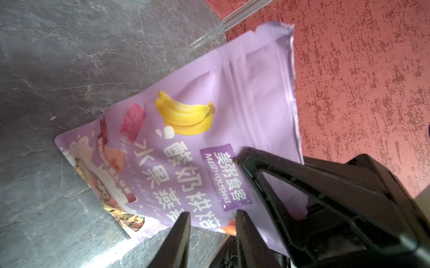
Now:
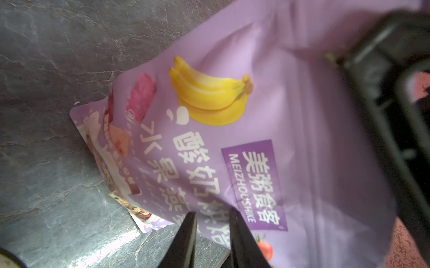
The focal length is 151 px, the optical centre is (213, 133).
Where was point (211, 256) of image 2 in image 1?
[199, 255]
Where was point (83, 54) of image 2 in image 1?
[57, 71]
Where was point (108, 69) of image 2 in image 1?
[84, 83]
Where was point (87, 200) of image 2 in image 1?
[67, 210]
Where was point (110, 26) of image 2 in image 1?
[85, 42]
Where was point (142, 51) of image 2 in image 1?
[119, 64]
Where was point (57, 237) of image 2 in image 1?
[38, 247]
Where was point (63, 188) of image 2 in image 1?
[42, 201]
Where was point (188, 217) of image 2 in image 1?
on the gripper
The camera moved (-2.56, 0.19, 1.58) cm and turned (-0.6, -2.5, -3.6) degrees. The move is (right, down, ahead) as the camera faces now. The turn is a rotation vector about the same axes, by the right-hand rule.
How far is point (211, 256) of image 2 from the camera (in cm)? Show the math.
Same point in image 1: (199, 255)
Lens distortion: small, but non-square pixels can throw off triangulation
Depth ≈ 30.7 cm
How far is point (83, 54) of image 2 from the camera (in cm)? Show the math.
Same point in image 1: (57, 71)
Lens distortion: small, but non-square pixels can throw off triangulation
Depth ≈ 17.5 cm
